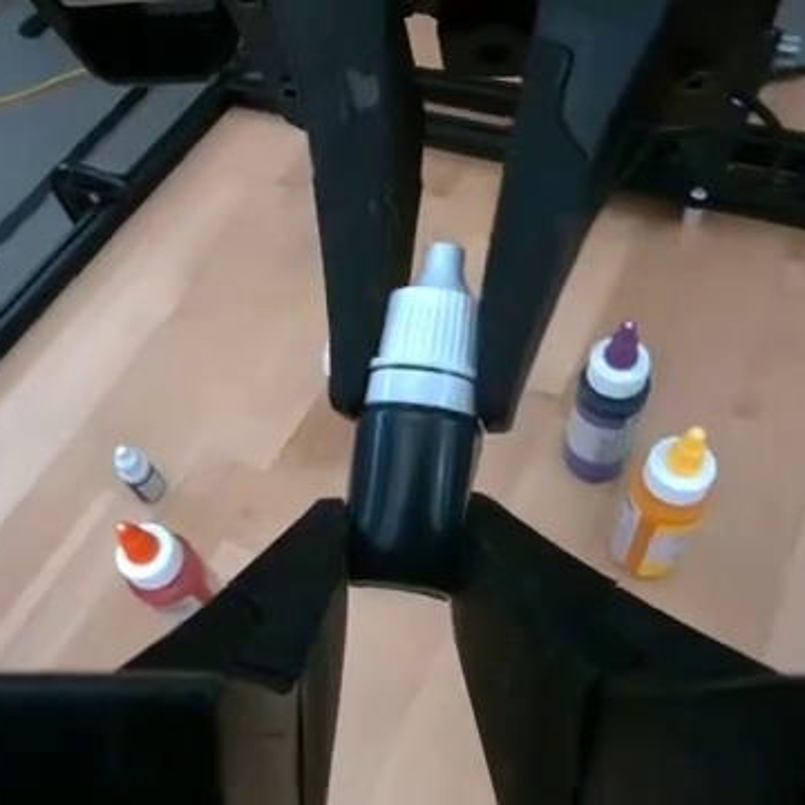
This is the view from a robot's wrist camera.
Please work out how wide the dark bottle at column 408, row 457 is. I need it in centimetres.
1.6 centimetres.
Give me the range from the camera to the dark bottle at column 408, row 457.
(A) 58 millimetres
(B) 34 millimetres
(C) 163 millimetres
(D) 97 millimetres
D
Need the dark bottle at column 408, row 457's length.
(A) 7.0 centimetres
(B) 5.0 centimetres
B
